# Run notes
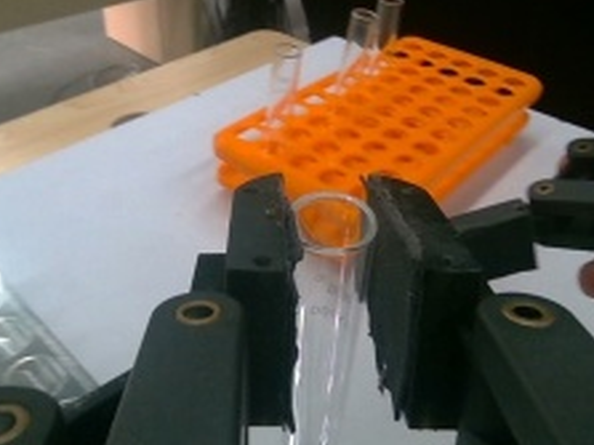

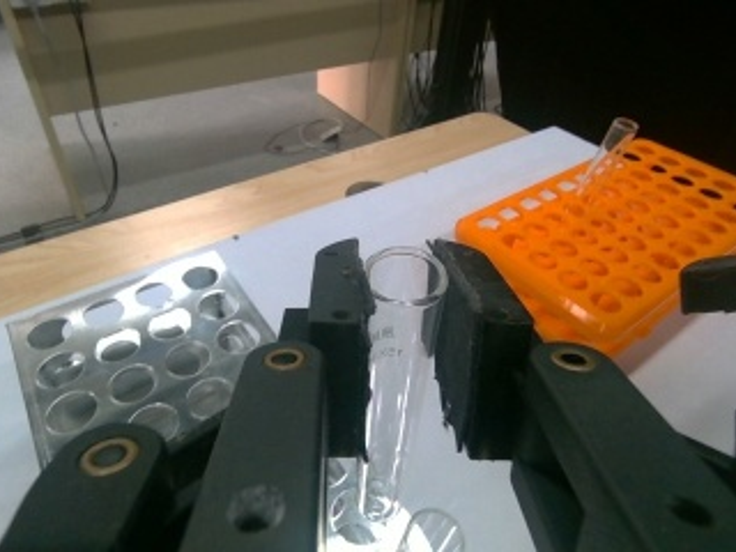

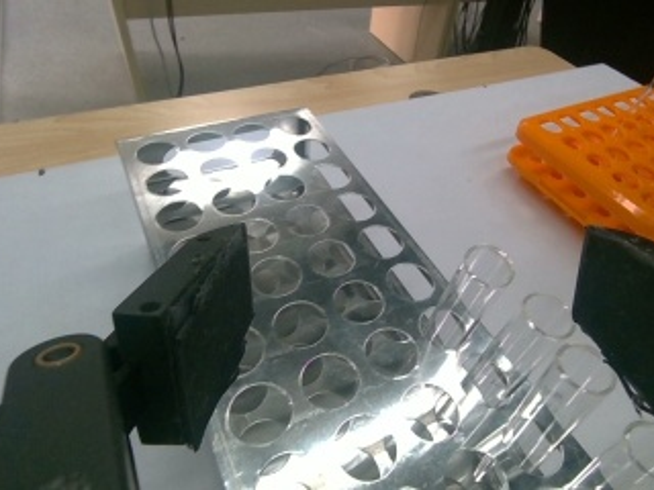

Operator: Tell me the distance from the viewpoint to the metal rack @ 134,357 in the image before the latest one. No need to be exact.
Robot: I'd estimate 207 millimetres.
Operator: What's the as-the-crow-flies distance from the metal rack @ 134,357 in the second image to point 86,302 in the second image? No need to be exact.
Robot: Around 47 millimetres, point to point.
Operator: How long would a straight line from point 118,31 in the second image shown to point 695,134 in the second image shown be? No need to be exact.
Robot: Somewhere around 1365 millimetres.
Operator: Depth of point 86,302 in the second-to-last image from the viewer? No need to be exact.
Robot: I'd estimate 229 millimetres.
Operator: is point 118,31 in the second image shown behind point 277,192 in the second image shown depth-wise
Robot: yes
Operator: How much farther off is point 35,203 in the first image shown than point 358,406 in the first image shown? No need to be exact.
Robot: Roughly 98 millimetres.
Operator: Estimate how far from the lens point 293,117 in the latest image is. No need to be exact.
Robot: Depth: 249 millimetres.
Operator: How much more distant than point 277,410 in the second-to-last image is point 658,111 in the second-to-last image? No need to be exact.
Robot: Close to 1017 millimetres.
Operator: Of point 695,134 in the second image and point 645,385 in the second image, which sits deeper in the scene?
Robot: point 695,134 in the second image
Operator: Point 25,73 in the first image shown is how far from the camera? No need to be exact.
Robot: Its depth is about 2035 millimetres.
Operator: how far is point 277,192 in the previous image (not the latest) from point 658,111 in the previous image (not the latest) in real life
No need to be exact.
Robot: Close to 960 millimetres.
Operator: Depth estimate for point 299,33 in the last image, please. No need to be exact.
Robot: Depth: 2202 millimetres.
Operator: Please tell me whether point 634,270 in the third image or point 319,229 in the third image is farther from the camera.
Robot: Point 319,229 in the third image is the farther one.
